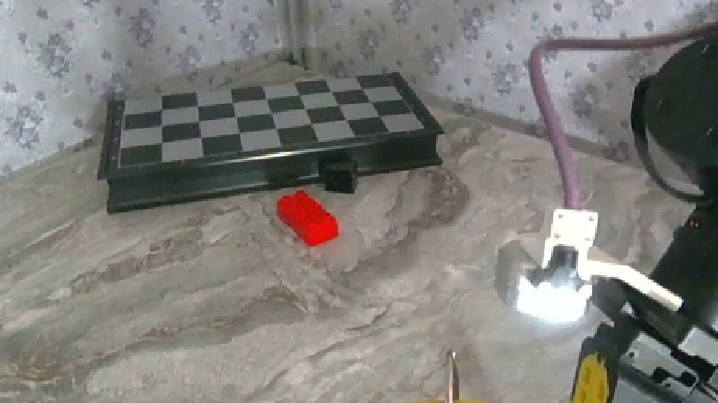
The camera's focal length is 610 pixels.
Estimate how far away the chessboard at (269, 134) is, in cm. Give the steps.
Real size ~ 35.1 cm
Edges: (102, 157), (429, 113)
Apparent size = sqrt((429 - 102)**2 + (157 - 113)**2) = 330 px
Depth = focal length * real size / apparent size = 610 * 35.1 / 330 = 64.9 cm
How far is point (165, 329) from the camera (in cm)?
48.2
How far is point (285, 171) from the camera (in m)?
0.649
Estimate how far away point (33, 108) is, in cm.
66.8
